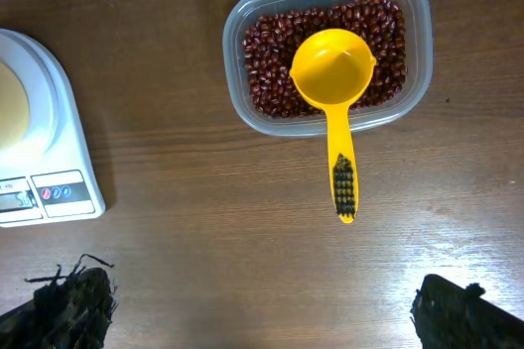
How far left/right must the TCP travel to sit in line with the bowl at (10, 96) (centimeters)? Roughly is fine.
25 centimeters to the left, approximately.

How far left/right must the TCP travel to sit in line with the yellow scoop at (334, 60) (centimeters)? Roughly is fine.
6 centimeters to the right, approximately.

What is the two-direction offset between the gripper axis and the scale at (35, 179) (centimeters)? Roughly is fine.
It's 27 centimeters to the left and 10 centimeters down.

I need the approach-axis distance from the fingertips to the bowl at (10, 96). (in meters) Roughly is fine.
0.24 meters ahead.

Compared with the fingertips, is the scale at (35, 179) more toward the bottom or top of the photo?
The scale at (35, 179) is closer to the top edge than the fingertips.

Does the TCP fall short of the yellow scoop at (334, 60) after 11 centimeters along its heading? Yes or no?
yes

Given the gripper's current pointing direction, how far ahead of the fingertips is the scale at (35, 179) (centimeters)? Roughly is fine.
About 26 centimeters.

